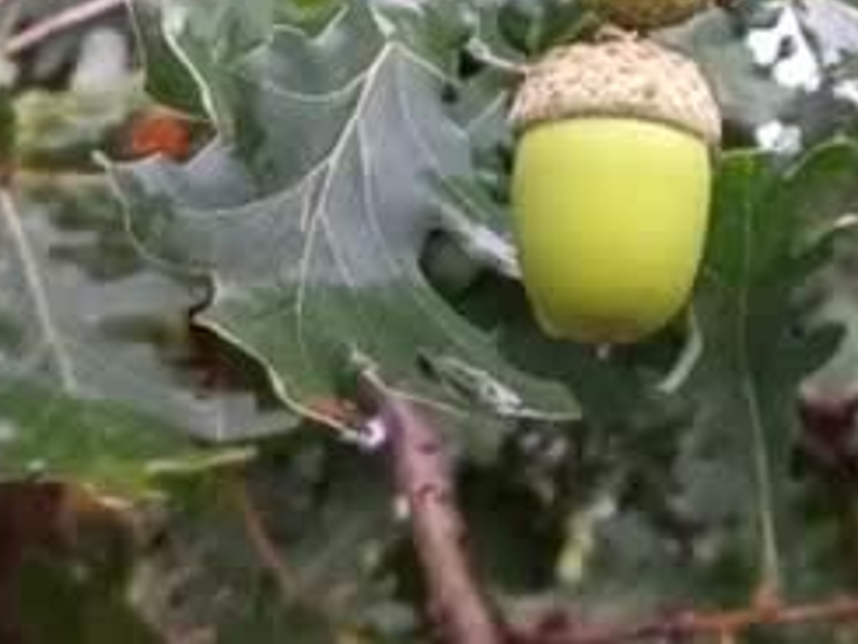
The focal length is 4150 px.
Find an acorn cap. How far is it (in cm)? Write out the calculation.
Position in the image: (618, 89)
Edge pixels: (523, 82), (712, 92)
Size in pixels = sqrt((712 - 523)^2 + (92 - 82)^2) = 189 px
Physical size: about 1.7 cm
Distance from the camera = focal length * physical size / size in pixels = 4150 * 1.7 / 189 = 37.3 cm
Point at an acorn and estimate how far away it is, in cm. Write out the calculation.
Position in the image: (611, 187)
Edge pixels: (600, 341), (625, 40)
Size in pixels = sqrt((625 - 600)^2 + (341 - 40)^2) = 302 px
Physical size: about 2.7 cm
Distance from the camera = focal length * physical size / size in pixels = 4150 * 2.7 / 302 = 37.1 cm
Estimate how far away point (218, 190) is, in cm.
37.7
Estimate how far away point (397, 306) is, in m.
0.38
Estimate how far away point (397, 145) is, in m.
0.39
